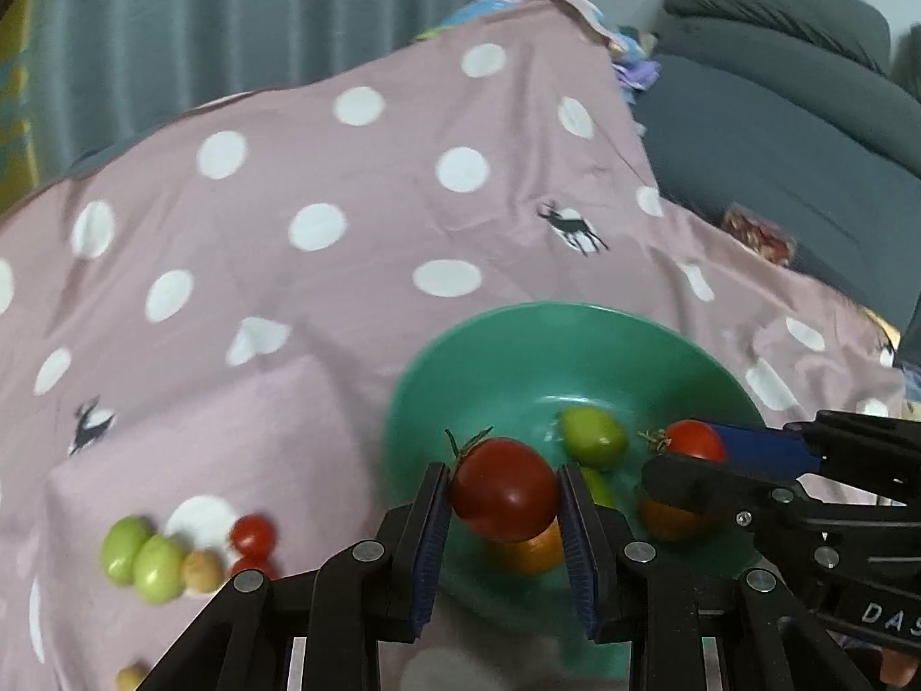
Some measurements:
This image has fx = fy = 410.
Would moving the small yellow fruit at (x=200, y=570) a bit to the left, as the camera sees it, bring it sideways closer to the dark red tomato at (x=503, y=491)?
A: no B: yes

A

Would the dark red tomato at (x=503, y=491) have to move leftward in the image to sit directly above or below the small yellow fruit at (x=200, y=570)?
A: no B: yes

B

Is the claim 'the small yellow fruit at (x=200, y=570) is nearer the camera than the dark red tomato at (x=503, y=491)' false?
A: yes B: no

A

